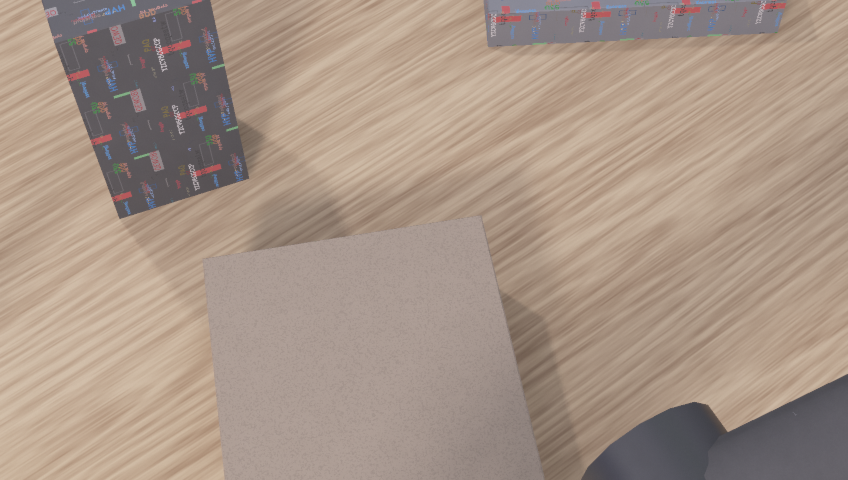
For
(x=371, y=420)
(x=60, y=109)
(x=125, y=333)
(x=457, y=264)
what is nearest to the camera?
(x=371, y=420)

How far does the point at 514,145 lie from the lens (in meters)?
0.878

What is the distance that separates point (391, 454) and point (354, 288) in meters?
0.101

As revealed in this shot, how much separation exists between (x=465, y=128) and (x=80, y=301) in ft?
0.877

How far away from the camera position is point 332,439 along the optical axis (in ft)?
2.275

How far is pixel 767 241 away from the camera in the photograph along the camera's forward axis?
833mm

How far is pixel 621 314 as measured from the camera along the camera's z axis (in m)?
0.807

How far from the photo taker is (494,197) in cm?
85.6

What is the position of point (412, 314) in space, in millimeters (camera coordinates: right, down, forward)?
(-6, 40, 733)

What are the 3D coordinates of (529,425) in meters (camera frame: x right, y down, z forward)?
(0.054, 0.095, 0.695)

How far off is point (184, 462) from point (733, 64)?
44.6cm

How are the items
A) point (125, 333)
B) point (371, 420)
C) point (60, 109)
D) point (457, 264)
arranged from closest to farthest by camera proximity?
point (371, 420) < point (457, 264) < point (125, 333) < point (60, 109)

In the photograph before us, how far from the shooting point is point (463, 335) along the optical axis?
725 millimetres

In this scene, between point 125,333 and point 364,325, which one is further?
point 125,333

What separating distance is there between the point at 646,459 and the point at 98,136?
0.444 m

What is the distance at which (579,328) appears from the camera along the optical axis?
802mm

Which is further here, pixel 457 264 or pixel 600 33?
pixel 600 33

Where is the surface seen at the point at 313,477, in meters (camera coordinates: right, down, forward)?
(-0.056, 0.119, 0.682)

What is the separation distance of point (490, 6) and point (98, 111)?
0.276 metres

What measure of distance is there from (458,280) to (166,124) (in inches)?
7.85

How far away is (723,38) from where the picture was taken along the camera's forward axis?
924 mm

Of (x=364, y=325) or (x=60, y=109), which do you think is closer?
(x=364, y=325)

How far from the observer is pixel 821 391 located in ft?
1.436
